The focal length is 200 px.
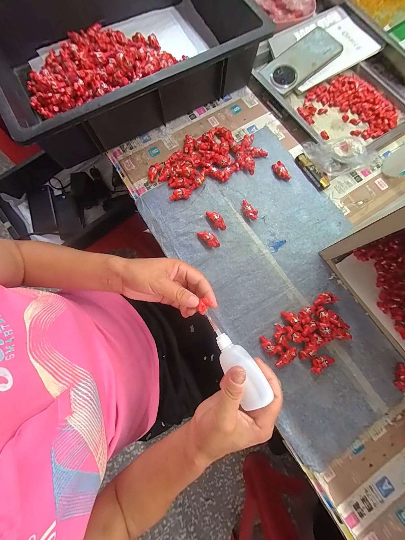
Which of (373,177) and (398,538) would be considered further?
(373,177)

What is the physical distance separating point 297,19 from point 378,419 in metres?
0.748

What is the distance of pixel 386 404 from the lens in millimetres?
293

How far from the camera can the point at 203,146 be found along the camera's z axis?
37.1cm

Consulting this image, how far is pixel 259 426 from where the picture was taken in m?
0.212

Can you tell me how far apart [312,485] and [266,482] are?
733mm

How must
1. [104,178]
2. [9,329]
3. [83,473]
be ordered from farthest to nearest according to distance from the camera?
[104,178]
[83,473]
[9,329]

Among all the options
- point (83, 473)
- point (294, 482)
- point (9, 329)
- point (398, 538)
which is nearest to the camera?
point (9, 329)

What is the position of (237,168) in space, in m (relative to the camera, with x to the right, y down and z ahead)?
(0.066, -0.189, 0.373)

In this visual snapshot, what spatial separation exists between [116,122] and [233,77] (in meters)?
0.232

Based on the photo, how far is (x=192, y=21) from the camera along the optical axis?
474 mm

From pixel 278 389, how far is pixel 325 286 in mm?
198

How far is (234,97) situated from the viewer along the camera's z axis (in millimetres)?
415

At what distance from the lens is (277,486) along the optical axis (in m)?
0.755

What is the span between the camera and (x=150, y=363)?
363 millimetres

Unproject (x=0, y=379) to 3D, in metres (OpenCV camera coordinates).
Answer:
(-0.160, 0.086, 0.158)

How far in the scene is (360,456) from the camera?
280mm

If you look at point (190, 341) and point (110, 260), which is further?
point (190, 341)

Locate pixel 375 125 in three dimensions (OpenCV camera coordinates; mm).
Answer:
(336, -282, 389)

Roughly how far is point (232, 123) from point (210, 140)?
0.076 meters

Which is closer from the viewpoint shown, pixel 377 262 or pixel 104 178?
pixel 377 262

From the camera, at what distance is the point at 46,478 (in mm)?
167

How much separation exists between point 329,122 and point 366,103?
80 millimetres
